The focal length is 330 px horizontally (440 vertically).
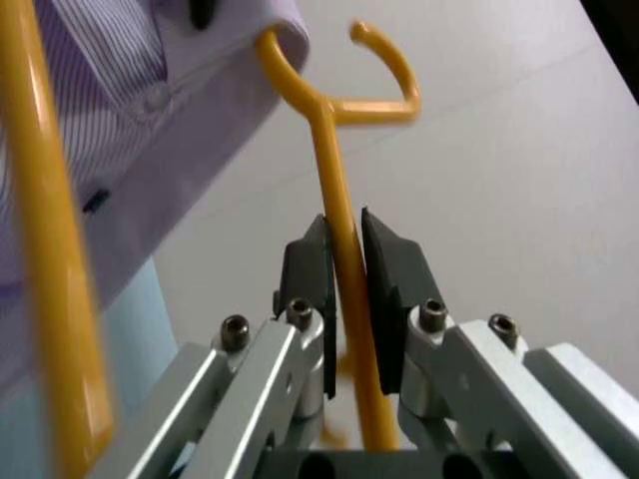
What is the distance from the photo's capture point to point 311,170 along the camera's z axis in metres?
0.61

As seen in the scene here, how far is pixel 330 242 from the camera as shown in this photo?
124 mm

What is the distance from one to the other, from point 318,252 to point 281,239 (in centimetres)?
45.2

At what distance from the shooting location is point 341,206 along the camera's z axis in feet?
0.42

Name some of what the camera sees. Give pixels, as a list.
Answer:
- yellow hanger (324, 160)

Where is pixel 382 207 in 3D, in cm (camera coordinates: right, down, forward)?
(12.4, -4.9, 60.8)

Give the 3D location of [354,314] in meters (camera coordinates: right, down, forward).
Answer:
(0.014, 0.020, 0.120)

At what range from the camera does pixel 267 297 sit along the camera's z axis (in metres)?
0.53

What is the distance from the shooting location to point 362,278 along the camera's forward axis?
0.12m

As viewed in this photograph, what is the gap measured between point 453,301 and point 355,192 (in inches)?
9.22

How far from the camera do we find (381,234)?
0.389 feet

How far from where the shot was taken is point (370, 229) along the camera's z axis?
4.81 inches

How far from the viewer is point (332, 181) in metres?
0.13
